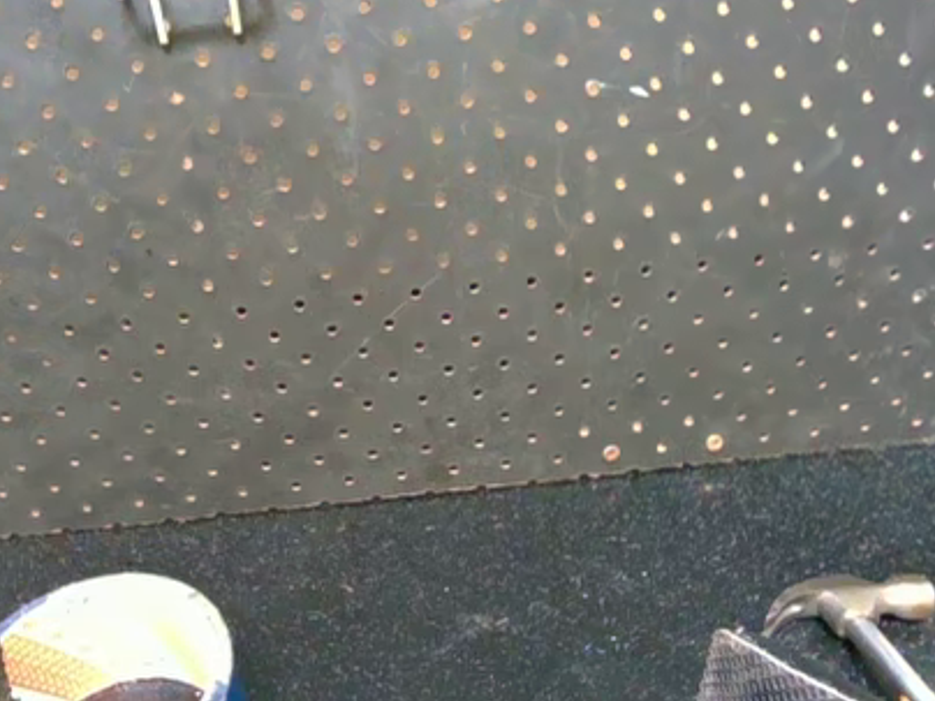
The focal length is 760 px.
**If the robot clears objects from right to left in the image, which does it pick first, the tape at (121, 697) or the hammer at (862, 614)?**
The hammer.

**Scanning the photo from right to left, which object comes up first: the tape at (121, 697) or the hammer at (862, 614)?**
The hammer.

